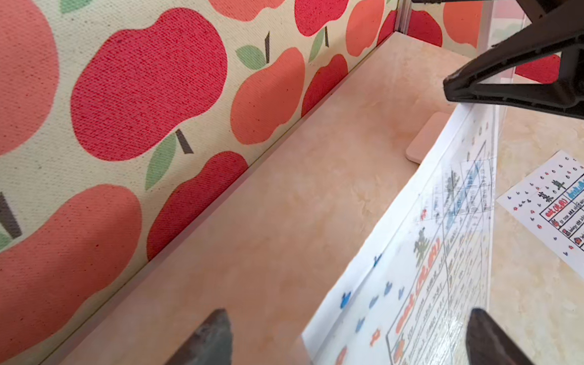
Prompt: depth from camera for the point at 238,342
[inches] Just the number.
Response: 16.0

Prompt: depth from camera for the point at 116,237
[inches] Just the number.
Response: 16.9

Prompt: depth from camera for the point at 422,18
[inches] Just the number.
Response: 32.8

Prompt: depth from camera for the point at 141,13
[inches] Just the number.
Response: 13.0

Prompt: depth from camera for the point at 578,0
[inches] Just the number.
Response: 4.6

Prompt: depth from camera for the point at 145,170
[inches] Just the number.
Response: 16.4

